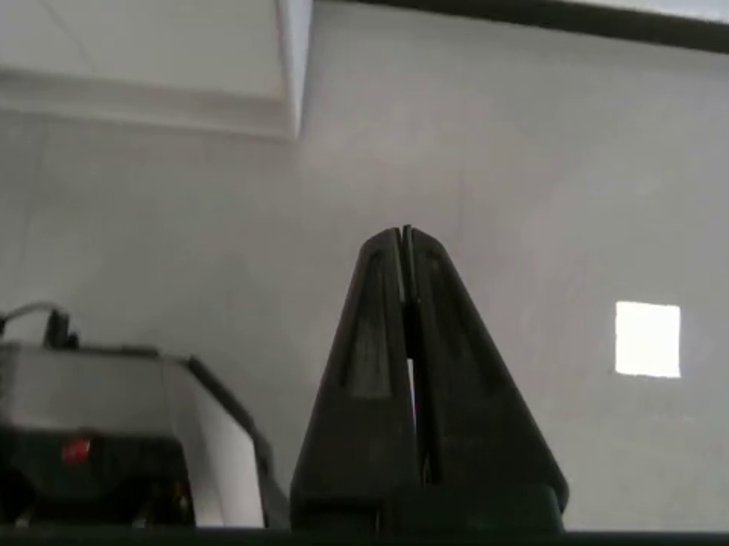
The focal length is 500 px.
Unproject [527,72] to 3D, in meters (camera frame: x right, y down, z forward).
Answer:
(0.335, -0.415, 1.013)

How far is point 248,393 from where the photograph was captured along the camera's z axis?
890 mm

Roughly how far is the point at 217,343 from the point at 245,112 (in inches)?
16.89

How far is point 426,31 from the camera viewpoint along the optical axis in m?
1.008

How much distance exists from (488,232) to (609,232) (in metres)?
0.247

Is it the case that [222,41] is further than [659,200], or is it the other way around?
[659,200]

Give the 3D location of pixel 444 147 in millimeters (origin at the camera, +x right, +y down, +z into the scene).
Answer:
(156, -249, 978)

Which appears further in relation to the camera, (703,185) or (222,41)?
(703,185)

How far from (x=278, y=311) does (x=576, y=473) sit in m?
0.629

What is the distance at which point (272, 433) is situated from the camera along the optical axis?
890 mm

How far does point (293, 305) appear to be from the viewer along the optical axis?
92.0 centimetres

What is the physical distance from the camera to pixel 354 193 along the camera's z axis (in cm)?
95.4

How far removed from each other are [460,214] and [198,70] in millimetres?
526

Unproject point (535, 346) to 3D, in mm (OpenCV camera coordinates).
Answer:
(323, 139, 941)

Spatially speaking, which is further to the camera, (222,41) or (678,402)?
(678,402)

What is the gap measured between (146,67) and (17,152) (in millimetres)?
348

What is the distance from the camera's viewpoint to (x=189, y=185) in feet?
3.051

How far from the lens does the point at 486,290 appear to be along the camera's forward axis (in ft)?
3.106

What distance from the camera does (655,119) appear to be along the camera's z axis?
1.022 m

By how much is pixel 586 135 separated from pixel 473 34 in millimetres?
313

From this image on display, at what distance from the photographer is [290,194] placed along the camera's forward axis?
3.100 feet
